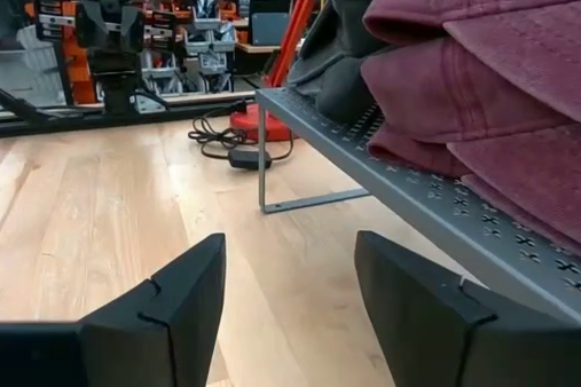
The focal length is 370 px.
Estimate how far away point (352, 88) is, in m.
0.237
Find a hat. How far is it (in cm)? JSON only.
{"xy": [546, 159], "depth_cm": 13.5}
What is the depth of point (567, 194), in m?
0.129
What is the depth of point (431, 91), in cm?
16.9
